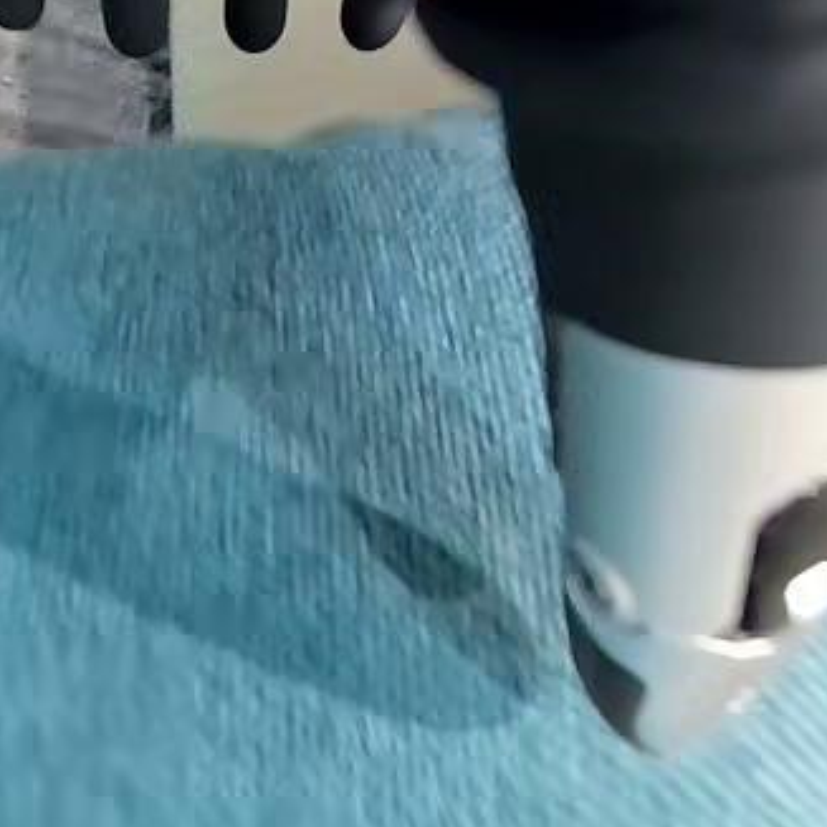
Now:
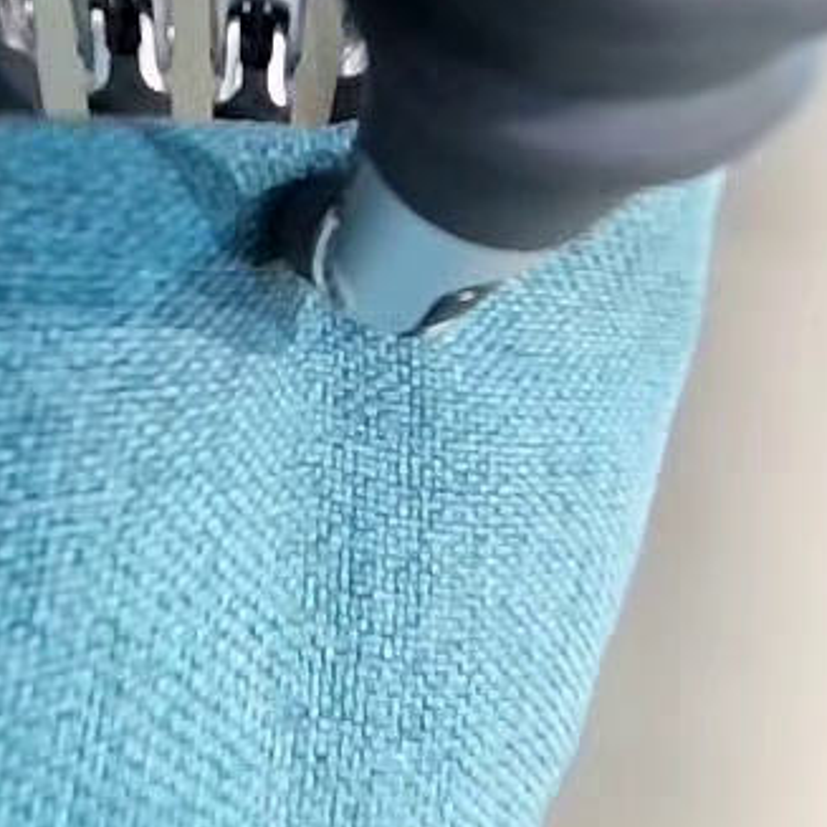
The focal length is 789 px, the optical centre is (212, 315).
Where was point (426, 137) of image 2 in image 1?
on the gripper
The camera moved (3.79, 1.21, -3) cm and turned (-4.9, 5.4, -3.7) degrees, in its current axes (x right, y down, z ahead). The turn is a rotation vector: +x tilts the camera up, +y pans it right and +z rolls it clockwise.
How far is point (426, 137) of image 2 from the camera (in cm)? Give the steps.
In image 1: it moves with the camera, so can't triangulate
Depth ≈ 7.1 cm
